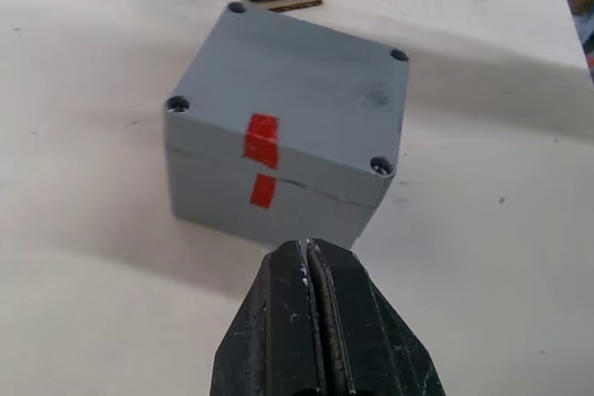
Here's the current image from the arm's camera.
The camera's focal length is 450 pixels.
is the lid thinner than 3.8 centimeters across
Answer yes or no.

No.

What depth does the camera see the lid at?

15.0 centimeters.

